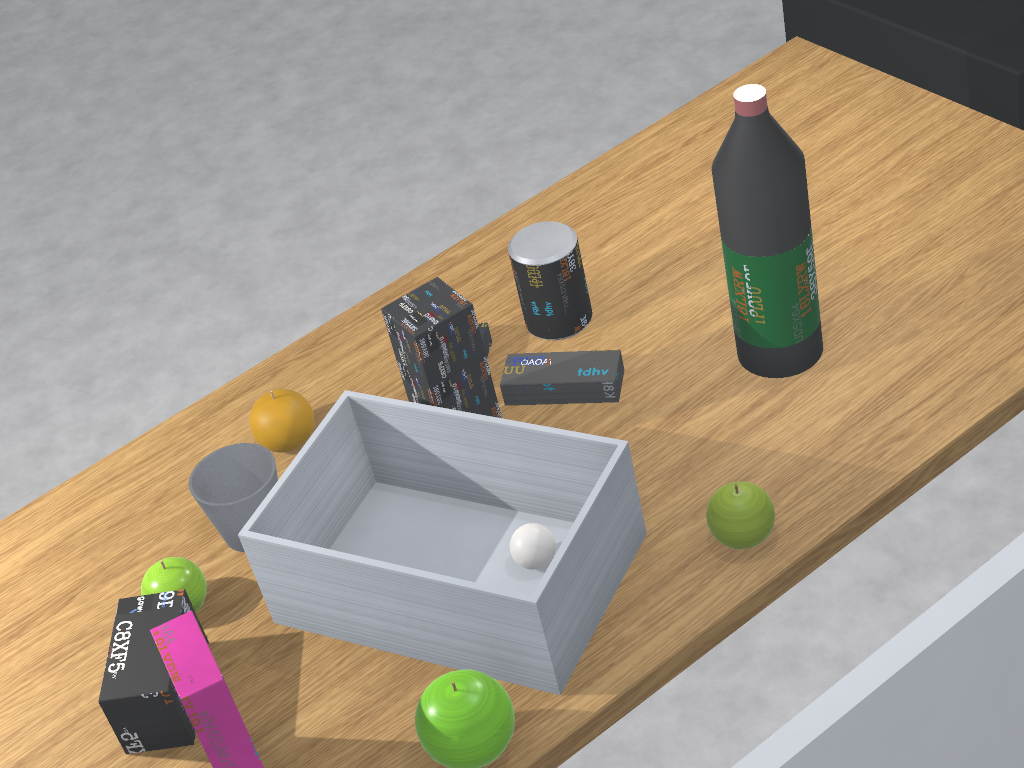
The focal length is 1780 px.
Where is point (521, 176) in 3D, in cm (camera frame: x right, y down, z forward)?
(1.8, -39.6, 340.1)

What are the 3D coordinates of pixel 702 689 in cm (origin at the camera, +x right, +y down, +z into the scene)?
(25.5, 40.9, 238.8)

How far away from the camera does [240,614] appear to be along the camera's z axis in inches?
66.72

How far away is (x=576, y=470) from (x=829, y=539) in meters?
0.240

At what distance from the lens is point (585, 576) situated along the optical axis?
1557 mm

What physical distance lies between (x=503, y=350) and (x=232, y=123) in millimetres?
1994

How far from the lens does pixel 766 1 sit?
372.4 centimetres

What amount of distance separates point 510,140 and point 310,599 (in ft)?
6.590

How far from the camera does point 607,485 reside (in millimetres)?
1570

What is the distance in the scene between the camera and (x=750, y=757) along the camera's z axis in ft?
3.400

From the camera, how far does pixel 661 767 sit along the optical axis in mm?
2305

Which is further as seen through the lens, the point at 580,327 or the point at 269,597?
the point at 580,327

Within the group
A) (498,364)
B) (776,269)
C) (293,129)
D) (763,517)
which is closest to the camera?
(763,517)

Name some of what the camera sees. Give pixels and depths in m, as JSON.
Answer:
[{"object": "can", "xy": [550, 280], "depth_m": 1.860}, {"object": "ball", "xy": [532, 546], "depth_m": 1.634}]

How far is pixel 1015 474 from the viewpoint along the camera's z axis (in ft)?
8.453

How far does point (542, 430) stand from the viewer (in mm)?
1630

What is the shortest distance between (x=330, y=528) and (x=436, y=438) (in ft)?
0.455

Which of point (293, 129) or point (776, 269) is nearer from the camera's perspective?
point (776, 269)
